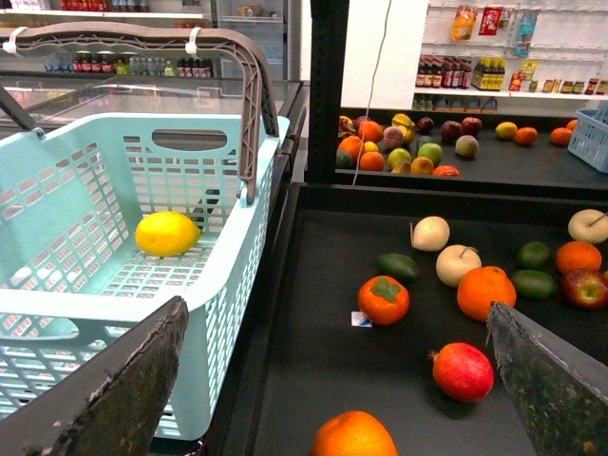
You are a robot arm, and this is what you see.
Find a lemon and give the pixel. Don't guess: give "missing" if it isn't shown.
[168, 233]

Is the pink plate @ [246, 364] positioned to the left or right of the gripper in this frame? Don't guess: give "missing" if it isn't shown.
missing

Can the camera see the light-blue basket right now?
Yes.

